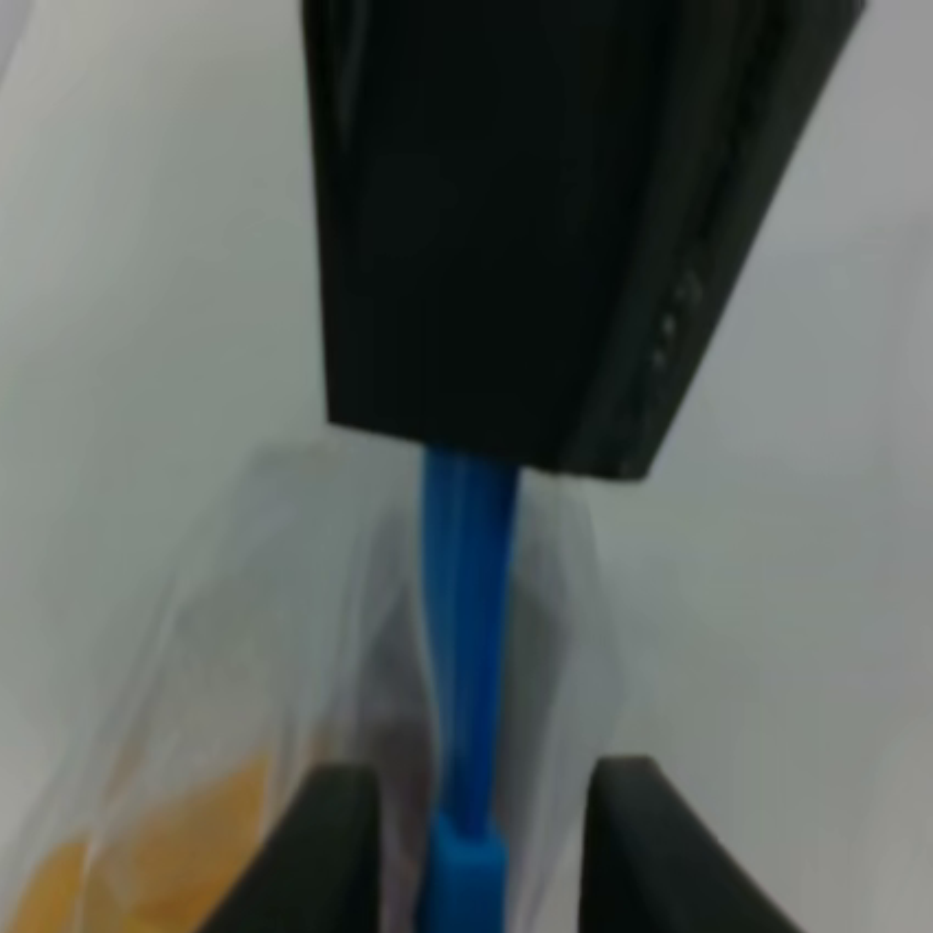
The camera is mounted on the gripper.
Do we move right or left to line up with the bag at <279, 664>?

Left

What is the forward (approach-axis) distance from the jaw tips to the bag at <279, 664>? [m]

0.212 metres

